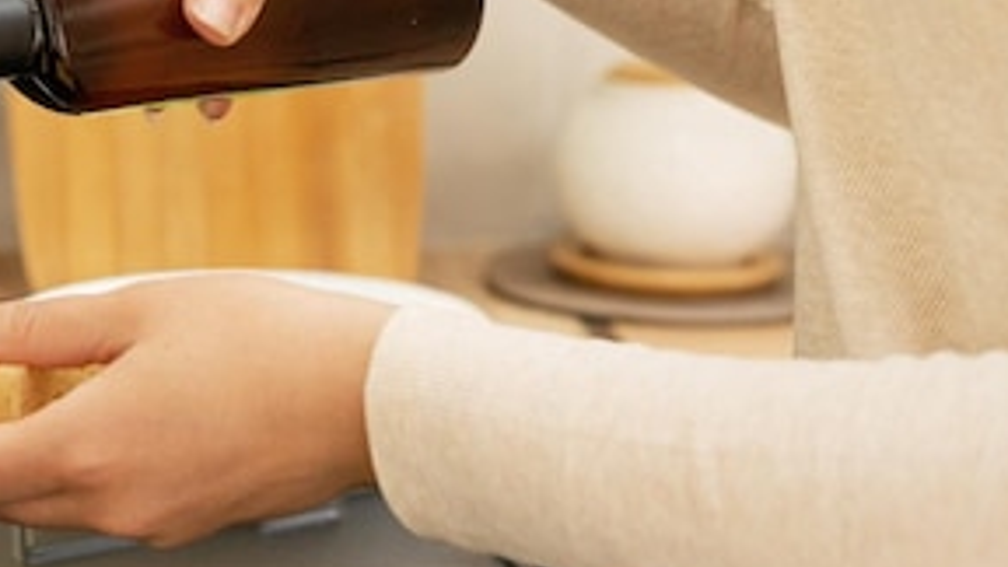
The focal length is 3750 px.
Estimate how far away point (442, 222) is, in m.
1.607
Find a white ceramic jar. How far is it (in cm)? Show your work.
Pixel: (673, 173)
Edge pixels: (558, 141), (789, 211)
Size in pixels = √((789 − 558)² + (211 − 141)²) = 241 px
Physical size ≈ 9.5 cm
Distance from the camera = focal length × physical size ÷ size in pixels = 3750 × 9.5 ÷ 241 = 147.8 cm
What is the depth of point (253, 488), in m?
0.959
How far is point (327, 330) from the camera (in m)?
0.952
